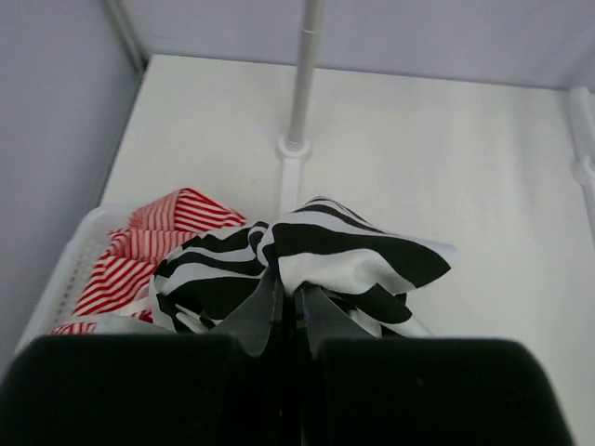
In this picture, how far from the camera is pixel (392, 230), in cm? 59.6 centimetres
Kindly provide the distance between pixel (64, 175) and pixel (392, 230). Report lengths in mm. 533 millimetres
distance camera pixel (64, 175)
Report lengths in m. 0.567 metres
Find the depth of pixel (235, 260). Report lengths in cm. 16.5 centimetres
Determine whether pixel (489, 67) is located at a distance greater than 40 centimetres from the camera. Yep
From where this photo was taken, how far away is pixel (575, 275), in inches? 22.6 inches
